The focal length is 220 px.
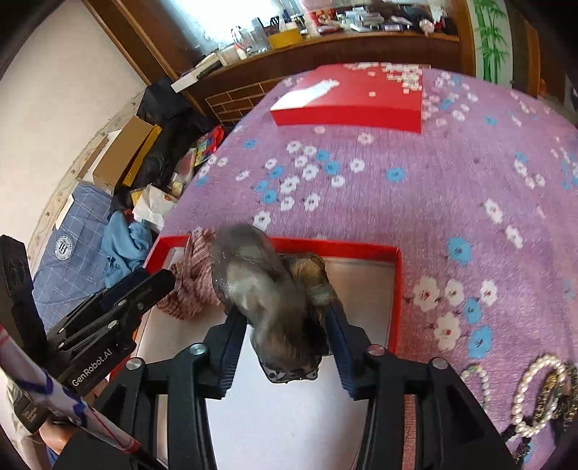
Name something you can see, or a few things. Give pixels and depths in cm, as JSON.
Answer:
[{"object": "grey sheer scrunchie", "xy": [260, 286], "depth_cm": 10.1}, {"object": "box", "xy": [397, 289], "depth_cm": 13.5}]

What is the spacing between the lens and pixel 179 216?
307 millimetres

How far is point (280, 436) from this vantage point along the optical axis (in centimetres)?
12.3

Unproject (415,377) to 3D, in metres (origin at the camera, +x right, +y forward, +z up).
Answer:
(0.048, 0.061, -0.047)

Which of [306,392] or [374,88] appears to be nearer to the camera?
[306,392]

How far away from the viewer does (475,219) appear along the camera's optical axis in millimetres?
149

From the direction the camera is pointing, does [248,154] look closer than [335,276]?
No

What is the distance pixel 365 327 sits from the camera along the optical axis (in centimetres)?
14.5

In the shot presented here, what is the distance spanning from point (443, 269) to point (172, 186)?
98.3 centimetres

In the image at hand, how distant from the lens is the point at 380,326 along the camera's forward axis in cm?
14.1

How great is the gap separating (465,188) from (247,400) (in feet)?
0.928

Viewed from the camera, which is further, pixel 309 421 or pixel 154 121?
pixel 154 121

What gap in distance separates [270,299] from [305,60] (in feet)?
2.474

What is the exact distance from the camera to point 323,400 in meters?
0.129

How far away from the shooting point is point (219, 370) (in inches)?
2.75

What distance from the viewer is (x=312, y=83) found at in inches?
12.78

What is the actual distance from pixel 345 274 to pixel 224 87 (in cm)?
97.0

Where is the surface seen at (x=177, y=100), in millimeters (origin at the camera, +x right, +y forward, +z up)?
(-571, 881, 793)
